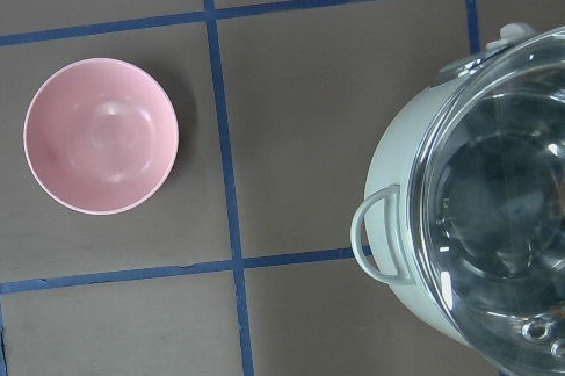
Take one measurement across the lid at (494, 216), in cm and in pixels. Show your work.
True span ≈ 21.0 cm
Edge pixels: (494, 58), (494, 361)
Apparent span = 361 − 58 = 303 px
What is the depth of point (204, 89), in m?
0.51
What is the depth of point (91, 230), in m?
0.52
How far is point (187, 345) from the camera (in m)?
0.52
